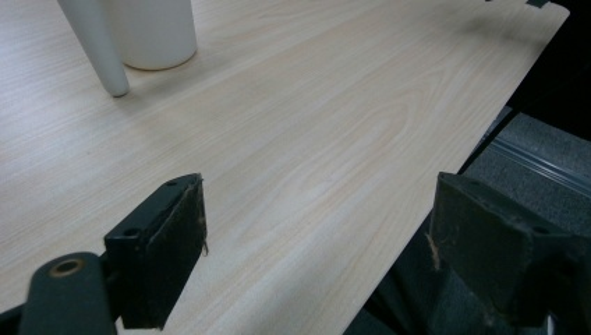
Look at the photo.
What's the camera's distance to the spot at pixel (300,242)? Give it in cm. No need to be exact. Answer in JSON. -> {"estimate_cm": 16}
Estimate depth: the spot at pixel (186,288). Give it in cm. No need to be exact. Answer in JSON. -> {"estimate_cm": 14}
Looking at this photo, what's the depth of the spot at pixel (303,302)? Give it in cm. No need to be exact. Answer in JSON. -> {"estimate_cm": 14}
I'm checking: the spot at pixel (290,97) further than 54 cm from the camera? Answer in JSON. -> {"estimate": false}
